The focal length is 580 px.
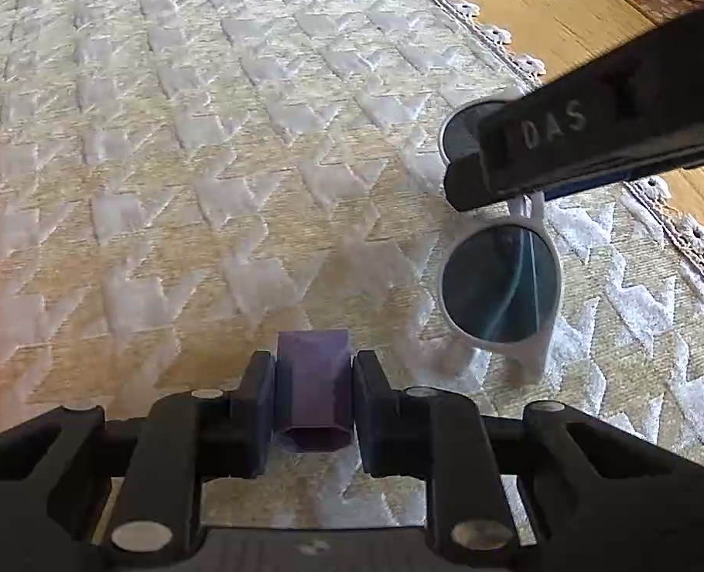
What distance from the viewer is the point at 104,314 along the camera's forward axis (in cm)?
18.4

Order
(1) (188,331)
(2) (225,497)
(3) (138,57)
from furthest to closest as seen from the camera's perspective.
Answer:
(3) (138,57) > (1) (188,331) > (2) (225,497)

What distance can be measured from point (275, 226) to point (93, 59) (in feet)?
0.532

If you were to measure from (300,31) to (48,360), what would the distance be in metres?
0.226

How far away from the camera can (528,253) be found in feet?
0.556

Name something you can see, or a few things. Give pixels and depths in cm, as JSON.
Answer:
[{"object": "purple block", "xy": [312, 379], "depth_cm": 13.0}]

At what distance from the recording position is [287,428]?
12.2 centimetres

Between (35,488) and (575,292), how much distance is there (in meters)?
0.191

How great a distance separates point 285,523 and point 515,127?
0.386 ft

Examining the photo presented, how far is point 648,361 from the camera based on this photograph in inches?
7.54

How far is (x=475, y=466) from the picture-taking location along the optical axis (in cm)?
7.9

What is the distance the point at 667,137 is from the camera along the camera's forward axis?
0.284 feet

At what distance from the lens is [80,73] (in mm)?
266

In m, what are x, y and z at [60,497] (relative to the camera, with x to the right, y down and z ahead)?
(-0.039, 0.030, 0.069)

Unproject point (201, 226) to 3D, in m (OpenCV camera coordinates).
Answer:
(-0.056, -0.022, 0.212)

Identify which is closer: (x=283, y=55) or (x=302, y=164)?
(x=302, y=164)

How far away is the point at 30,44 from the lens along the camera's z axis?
0.930 ft

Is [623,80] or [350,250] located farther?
[350,250]
